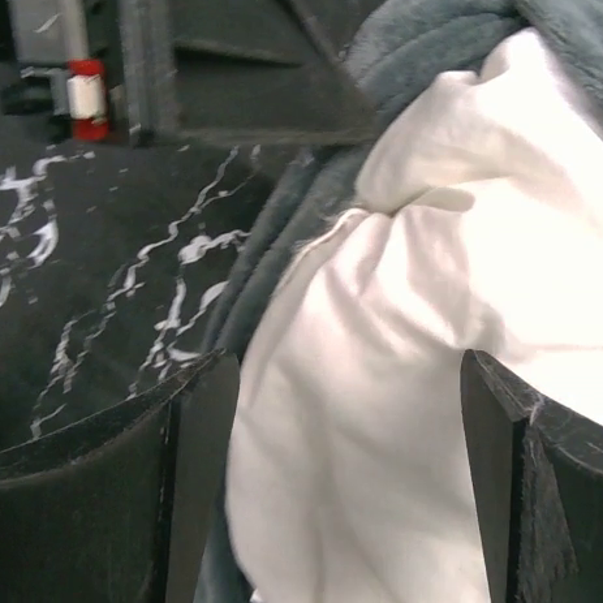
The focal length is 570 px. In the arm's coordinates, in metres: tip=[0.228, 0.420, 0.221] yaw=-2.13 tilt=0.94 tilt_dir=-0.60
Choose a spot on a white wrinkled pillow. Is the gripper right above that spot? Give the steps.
White wrinkled pillow: pixel (434, 302)
Going straight down, the gripper lands at: (345, 361)
Gap right in the picture ≈ 0.024 m
Gap up in the picture ≈ 0.015 m
Picture right, in the arm's axes = (cos(yaw), sin(yaw)) = (cos(-2.13), sin(-2.13)) = (-0.531, -0.848)
Picture up, in the arm's axes = (-sin(yaw), cos(yaw)) = (0.848, -0.531)
Move = gap right × picture right + gap up × picture up = 0.024 × (-0.531, -0.848) + 0.015 × (0.848, -0.531) = (0.000, -0.028) m
New position = tip + move = (0.228, 0.420) + (0.000, -0.028) = (0.228, 0.392) m
Distance to move = √(0.000² + (-0.028)²) = 0.028 m
Lined up (within 0.02 m)? 0.028 ≥ 0.02, so no
